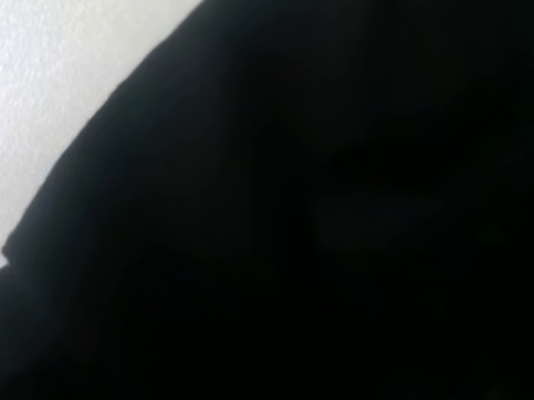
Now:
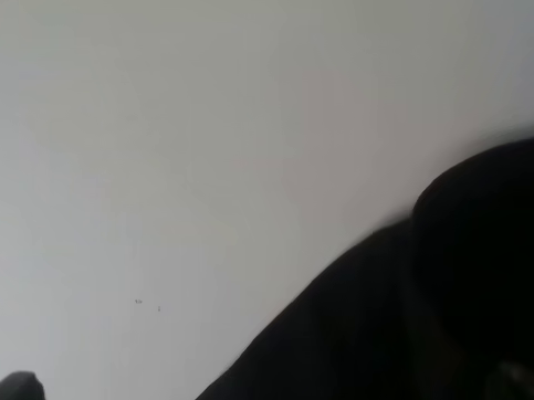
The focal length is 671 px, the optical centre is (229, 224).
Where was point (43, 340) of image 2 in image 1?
out of view
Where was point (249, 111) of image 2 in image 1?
out of view
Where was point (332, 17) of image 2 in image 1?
out of view
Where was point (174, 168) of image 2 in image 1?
out of view
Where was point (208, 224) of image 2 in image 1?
out of view
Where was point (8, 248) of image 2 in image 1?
out of view
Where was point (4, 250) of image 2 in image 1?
out of view
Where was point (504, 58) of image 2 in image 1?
out of view
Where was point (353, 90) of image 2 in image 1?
out of view
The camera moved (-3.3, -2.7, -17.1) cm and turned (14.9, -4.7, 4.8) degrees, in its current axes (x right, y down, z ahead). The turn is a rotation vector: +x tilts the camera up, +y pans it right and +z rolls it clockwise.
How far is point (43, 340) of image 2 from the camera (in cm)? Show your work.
Match in image 1: out of view, so can't triangulate
Depth ≈ 27.6 cm
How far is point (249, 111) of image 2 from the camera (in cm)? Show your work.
Match in image 1: out of view, so can't triangulate
Depth ≈ 26.3 cm
